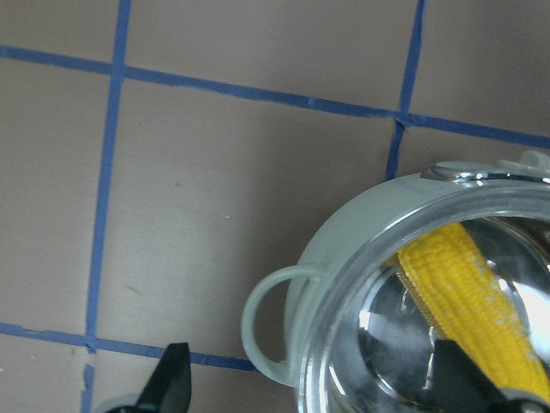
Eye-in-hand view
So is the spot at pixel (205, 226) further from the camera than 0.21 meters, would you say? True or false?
True

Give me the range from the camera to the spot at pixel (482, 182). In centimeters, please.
24.1 centimeters

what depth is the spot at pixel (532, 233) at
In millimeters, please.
313 millimeters

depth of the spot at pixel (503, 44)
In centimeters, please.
35.2 centimeters

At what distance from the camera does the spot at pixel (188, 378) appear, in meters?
0.145 meters

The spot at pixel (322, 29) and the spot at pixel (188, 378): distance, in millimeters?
312 millimeters

